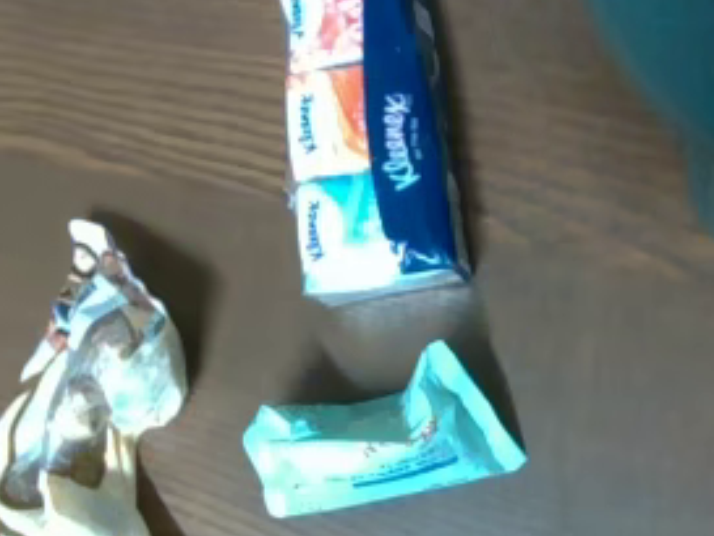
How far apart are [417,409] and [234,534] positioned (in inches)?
5.35

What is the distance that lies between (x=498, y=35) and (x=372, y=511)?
0.254 meters

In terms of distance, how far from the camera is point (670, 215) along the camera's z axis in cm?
41.3

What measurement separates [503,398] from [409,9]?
192 millimetres

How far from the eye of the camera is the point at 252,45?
19.20 inches

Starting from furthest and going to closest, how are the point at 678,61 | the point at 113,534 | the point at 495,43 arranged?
the point at 495,43, the point at 113,534, the point at 678,61

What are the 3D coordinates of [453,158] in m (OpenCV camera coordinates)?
(0.049, -0.057, 0.445)

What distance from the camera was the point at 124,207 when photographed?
49.0 cm

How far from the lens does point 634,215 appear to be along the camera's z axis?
1.368ft

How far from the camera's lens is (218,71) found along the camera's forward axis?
19.32 inches

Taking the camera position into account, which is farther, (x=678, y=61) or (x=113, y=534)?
(x=113, y=534)

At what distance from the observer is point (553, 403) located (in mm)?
410

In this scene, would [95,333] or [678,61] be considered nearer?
[678,61]

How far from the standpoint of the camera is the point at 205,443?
1.480 ft

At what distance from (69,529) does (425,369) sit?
19.2 centimetres

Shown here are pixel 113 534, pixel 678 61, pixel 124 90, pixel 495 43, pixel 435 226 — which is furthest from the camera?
pixel 124 90

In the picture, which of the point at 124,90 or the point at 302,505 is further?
the point at 124,90

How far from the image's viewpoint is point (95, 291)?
456mm

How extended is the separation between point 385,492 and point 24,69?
1.138 ft

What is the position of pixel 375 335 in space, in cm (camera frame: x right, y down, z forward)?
(0.9, 3.5, 43.8)

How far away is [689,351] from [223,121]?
0.899ft

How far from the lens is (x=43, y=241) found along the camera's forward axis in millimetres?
500

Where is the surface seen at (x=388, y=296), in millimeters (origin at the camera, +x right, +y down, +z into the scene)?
(16, 15, 440)
